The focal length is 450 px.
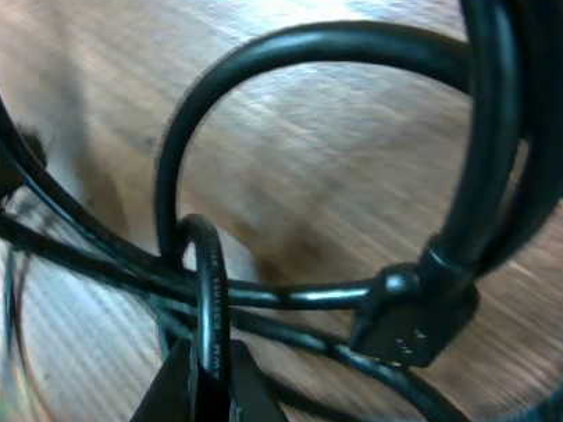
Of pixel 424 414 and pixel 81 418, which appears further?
pixel 81 418

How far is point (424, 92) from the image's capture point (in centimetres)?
10.4

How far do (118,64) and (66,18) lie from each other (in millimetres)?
36

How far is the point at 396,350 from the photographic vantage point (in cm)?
9.8

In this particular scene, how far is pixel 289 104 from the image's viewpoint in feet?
0.392

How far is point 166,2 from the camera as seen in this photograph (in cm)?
13.5

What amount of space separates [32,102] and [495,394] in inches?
7.24

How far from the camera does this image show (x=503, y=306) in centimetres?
10.2

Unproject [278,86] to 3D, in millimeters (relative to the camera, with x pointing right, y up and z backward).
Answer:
(-1, 33, -120)

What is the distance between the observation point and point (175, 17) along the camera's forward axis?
133 mm

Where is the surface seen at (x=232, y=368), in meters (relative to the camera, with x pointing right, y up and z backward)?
(-0.009, -0.027, -0.077)

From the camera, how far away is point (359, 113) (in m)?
0.111

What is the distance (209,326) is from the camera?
0.272 feet

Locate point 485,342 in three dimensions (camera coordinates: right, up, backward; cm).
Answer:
(4.3, -2.8, -10.5)

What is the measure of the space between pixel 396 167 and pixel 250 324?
0.188 feet

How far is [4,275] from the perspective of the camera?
19.8cm

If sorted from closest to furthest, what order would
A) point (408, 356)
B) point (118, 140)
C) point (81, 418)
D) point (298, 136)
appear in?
point (408, 356), point (298, 136), point (118, 140), point (81, 418)

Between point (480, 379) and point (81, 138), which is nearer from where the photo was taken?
point (480, 379)

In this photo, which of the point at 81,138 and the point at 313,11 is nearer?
the point at 313,11

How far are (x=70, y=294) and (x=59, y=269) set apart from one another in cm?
1.2

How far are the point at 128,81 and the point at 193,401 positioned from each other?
0.114m

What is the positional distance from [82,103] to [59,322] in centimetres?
9.3

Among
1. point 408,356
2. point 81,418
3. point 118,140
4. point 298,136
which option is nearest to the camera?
point 408,356
